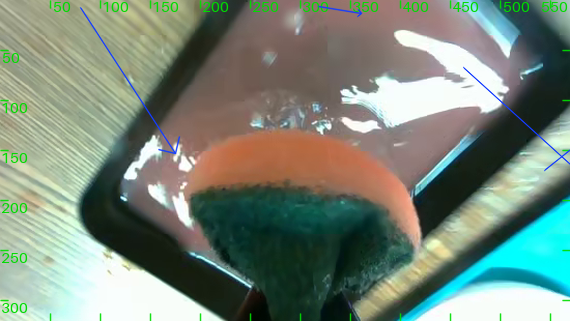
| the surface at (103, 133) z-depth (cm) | 23.9 |
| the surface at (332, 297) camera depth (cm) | 6.8 |
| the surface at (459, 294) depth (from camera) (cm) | 26.2 |
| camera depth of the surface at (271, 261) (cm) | 6.8 |
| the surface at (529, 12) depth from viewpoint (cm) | 18.4 |
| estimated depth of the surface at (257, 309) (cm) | 6.5 |
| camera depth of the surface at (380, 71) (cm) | 21.4 |
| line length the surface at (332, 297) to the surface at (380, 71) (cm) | 17.6 |
